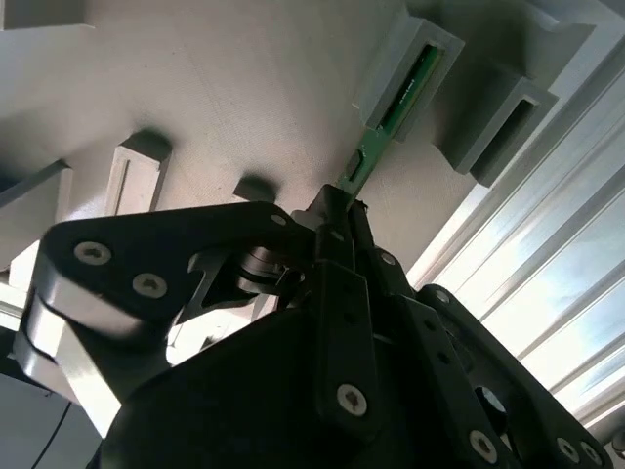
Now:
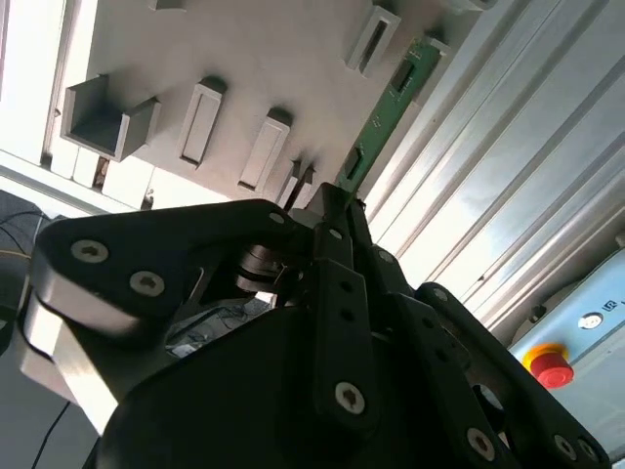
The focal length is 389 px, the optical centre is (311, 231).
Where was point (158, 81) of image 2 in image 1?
[63, 135]
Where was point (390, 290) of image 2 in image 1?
on the gripper
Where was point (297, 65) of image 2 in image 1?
[280, 114]
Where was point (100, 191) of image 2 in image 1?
[8, 280]
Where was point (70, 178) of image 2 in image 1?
out of view
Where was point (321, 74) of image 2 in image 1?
[319, 127]
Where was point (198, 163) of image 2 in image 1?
hidden
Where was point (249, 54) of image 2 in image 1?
[201, 96]
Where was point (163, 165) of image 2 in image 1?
hidden
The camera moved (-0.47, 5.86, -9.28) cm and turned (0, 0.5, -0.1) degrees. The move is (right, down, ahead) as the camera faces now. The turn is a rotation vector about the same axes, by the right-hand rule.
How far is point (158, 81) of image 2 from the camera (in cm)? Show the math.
Same point in image 1: (63, 135)
Lens distortion: small
Corrected for the turn = (63, 135) rotated by (0, -0.5, 0.1) degrees = (58, 134)
Parallax in x = 58 - 158 = -100 px
Pixels from centre = 58 - 311 = -253 px
Depth = (focal length * move right - pixels from centre * move ahead) / parallax = (389 * (-0.47) - (-253) * (-9.28)) / (-100) = (-182.83 - 2347.84) / (-100) = -2530.67 / (-100) = 25.3 cm
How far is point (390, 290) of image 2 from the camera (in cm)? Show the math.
Same point in image 1: it moves with the camera, so can't triangulate
Depth by eye: about 11.2 cm
